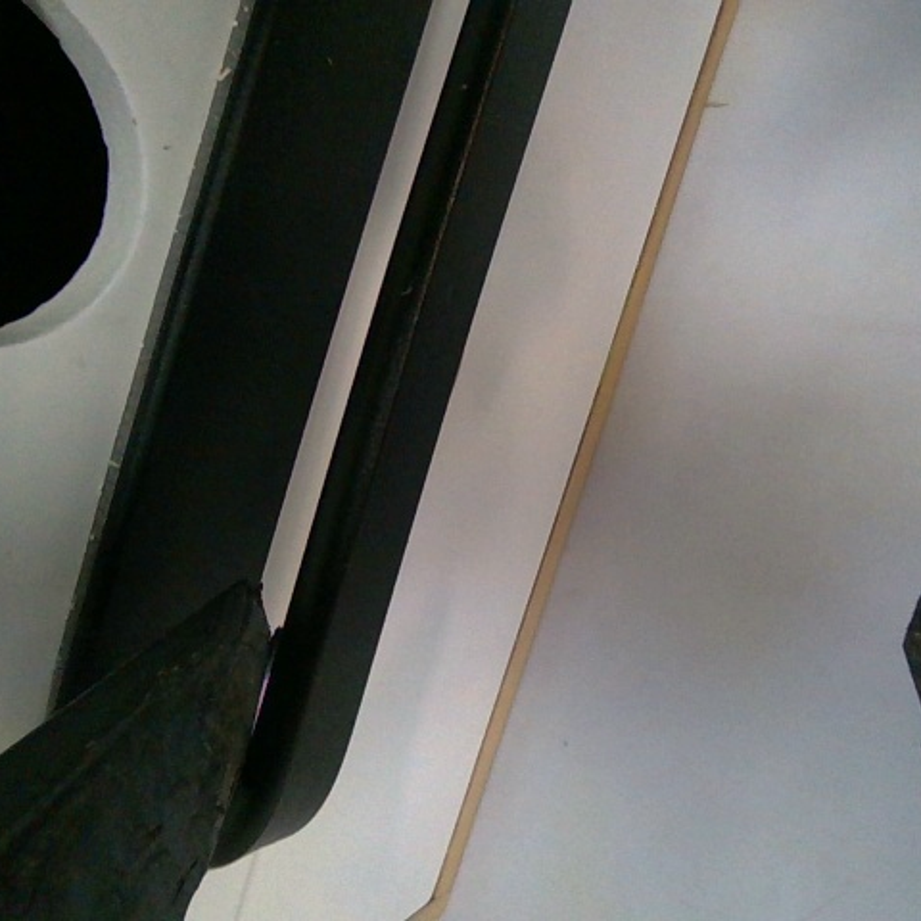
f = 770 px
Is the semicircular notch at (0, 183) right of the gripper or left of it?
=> left
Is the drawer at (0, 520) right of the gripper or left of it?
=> left
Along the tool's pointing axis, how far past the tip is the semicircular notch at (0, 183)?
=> approximately 0.8 cm
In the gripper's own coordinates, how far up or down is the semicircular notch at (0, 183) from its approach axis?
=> 5.6 cm up
